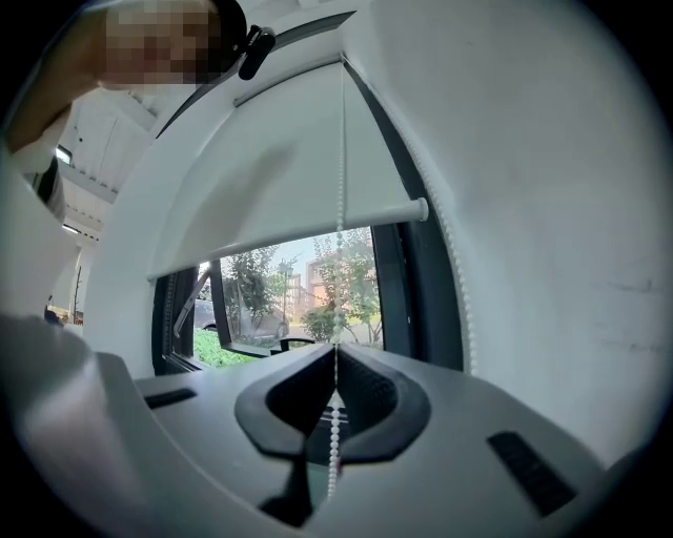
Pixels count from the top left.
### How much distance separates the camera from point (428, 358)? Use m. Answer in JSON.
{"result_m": 0.145}

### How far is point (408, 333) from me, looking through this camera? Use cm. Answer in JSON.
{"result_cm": 17.9}

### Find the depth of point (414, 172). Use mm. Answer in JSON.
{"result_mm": 199}

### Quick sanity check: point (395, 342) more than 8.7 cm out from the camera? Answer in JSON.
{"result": true}

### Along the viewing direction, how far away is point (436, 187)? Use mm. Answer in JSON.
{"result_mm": 157}

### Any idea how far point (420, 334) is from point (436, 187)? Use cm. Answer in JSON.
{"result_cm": 17.7}

